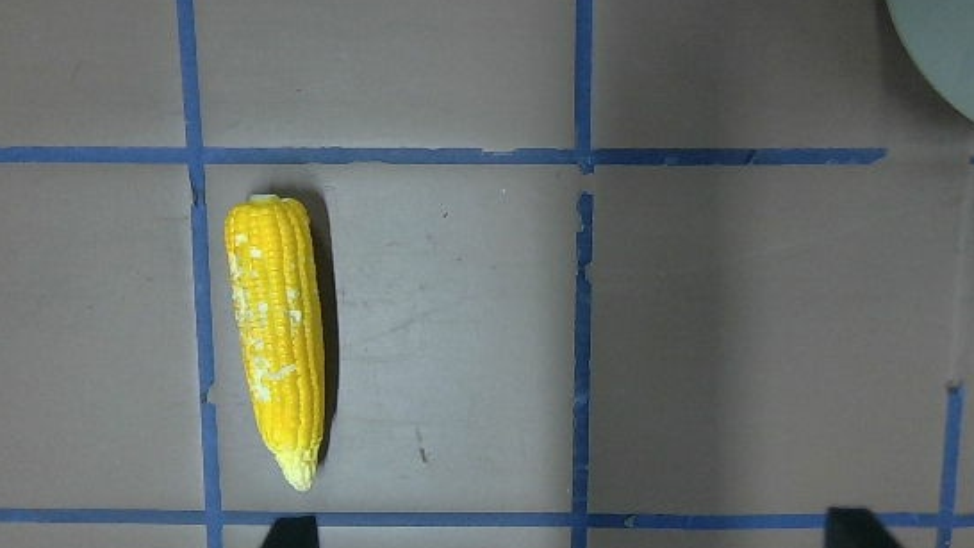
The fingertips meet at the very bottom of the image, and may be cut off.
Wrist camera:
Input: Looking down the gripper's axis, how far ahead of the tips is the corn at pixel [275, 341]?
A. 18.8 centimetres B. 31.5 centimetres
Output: B. 31.5 centimetres
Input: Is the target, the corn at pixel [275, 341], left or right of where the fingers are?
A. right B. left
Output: B. left
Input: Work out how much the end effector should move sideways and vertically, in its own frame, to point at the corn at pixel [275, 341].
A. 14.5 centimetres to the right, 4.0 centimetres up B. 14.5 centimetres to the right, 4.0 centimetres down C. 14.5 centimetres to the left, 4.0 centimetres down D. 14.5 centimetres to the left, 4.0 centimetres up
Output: C. 14.5 centimetres to the left, 4.0 centimetres down
